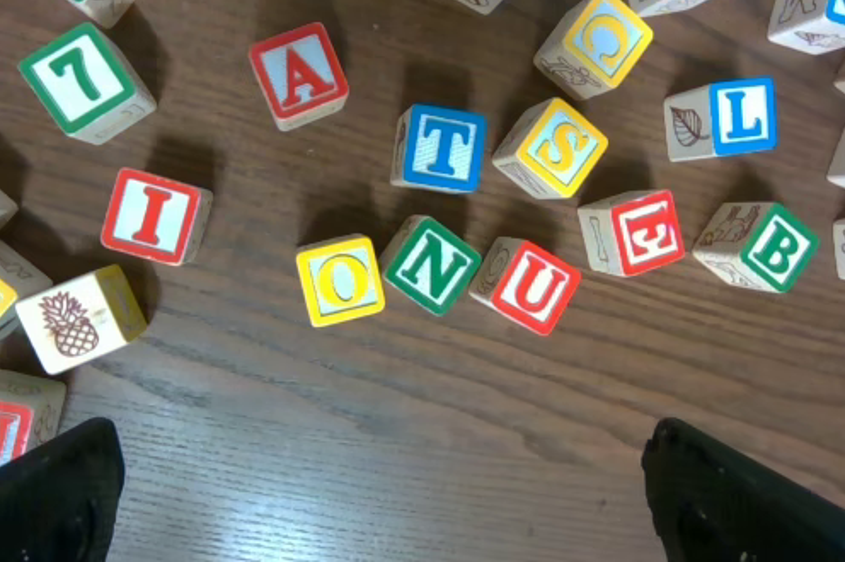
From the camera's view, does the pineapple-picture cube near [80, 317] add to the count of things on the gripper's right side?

No

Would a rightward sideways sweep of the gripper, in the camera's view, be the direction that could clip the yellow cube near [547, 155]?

Yes

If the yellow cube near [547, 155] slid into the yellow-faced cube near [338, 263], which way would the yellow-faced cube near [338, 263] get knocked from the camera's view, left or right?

Left

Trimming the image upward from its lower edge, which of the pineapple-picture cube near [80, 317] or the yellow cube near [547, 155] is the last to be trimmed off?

The yellow cube

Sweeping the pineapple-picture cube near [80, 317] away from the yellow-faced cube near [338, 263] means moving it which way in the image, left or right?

Left

